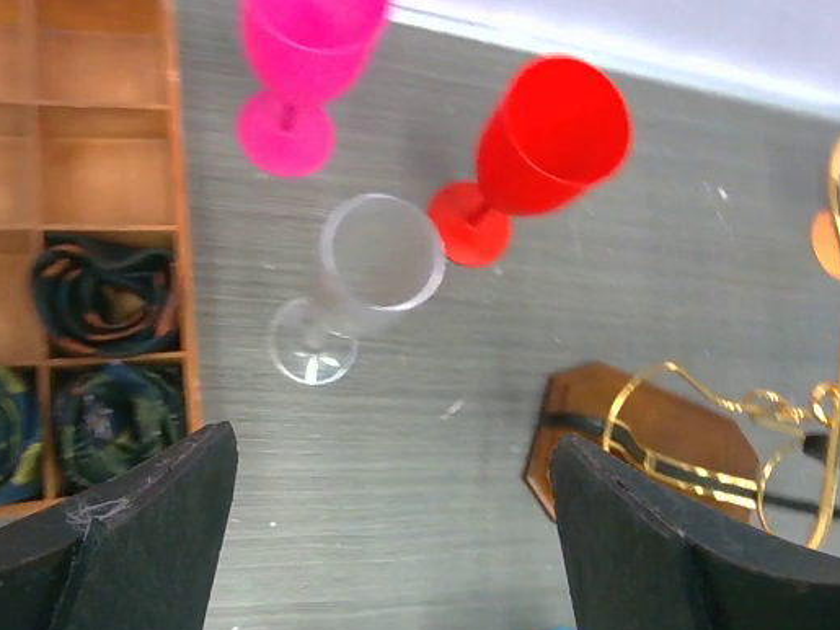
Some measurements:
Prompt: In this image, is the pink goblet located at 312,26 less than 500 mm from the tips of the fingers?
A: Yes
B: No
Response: A

